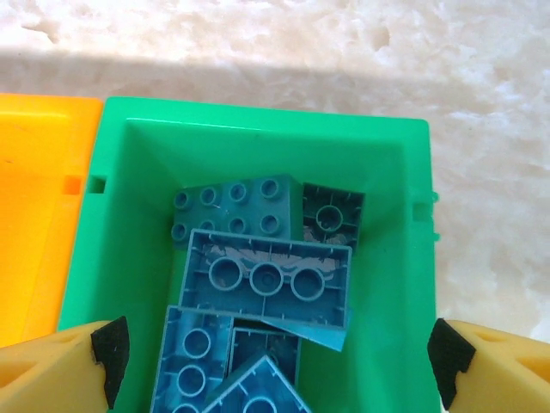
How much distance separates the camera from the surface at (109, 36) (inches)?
Looking through the camera, the surface at (109, 36) is about 8.8 inches away.
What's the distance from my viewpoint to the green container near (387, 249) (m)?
Along the camera's viewing axis, the green container near (387, 249) is 0.129 metres out.
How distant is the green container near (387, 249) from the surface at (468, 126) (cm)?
In the real scene, the surface at (468, 126) and the green container near (387, 249) are separated by 12.7 centimetres, point to point.
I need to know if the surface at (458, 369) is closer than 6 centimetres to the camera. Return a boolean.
false
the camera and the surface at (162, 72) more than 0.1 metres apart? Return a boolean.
true
